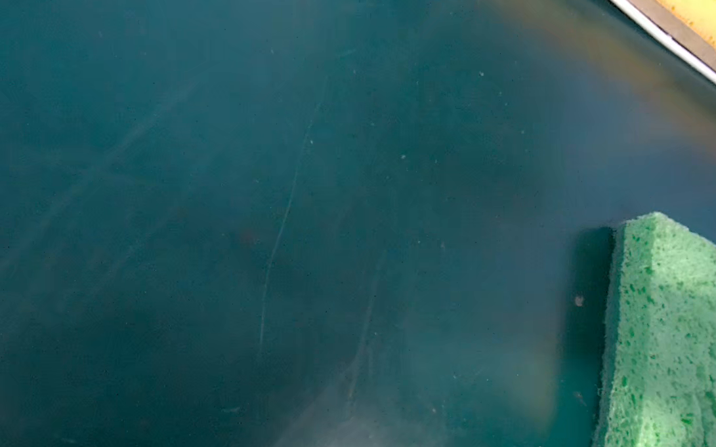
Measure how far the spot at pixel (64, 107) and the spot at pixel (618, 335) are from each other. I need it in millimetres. 213mm
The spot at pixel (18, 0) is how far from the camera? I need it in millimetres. 115mm
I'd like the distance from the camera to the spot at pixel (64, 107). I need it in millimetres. 116mm
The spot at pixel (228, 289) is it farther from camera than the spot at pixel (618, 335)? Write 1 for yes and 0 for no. 0
